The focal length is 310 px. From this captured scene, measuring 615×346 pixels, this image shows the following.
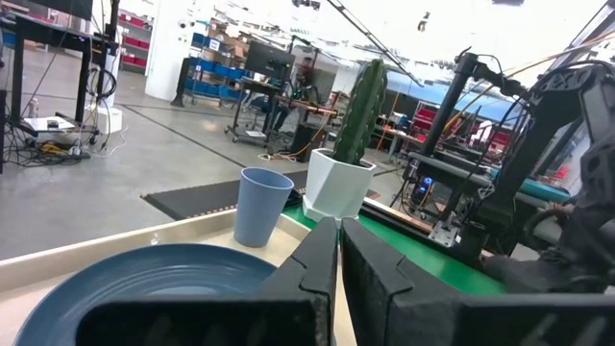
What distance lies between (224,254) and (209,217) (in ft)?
0.345

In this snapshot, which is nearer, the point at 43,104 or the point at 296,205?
the point at 296,205

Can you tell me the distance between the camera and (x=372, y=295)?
6.8cm

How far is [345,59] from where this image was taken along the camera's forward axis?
19.393ft

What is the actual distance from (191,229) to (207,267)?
91 mm

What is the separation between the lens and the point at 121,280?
315mm

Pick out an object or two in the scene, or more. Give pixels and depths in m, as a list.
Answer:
- plate (144, 279): 0.328 m

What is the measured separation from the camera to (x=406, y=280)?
0.063 m

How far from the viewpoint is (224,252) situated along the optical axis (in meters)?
0.386

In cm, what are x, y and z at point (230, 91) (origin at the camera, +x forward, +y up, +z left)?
(603.1, 163.6, 155.8)

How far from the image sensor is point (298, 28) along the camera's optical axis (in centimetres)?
591.5

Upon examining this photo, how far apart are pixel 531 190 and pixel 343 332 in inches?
56.15

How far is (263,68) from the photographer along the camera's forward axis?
5.152m

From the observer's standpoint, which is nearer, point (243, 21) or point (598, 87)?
point (598, 87)

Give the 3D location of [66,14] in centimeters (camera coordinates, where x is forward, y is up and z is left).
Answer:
(283.1, 148.2, 224.0)

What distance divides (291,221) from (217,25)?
6.128m

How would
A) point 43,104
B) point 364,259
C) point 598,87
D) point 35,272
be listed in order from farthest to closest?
1. point 43,104
2. point 598,87
3. point 35,272
4. point 364,259

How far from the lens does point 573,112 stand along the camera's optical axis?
1.738 feet
